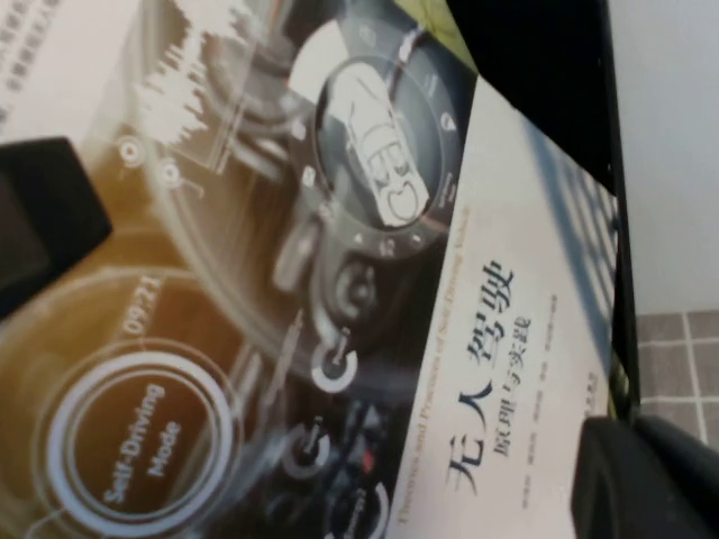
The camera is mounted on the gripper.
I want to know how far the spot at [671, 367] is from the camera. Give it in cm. 40.9 centimeters
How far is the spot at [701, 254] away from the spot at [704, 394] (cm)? 8.1 centimeters
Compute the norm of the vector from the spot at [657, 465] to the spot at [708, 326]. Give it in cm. 36.6 centimeters
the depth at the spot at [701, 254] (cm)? 37.7 centimeters
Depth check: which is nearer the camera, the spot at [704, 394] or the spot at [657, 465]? The spot at [657, 465]
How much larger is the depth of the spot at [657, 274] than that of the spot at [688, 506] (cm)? 31.0 centimeters
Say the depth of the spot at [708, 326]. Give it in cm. 41.9 centimeters
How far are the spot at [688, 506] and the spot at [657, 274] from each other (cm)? 33.9 centimeters
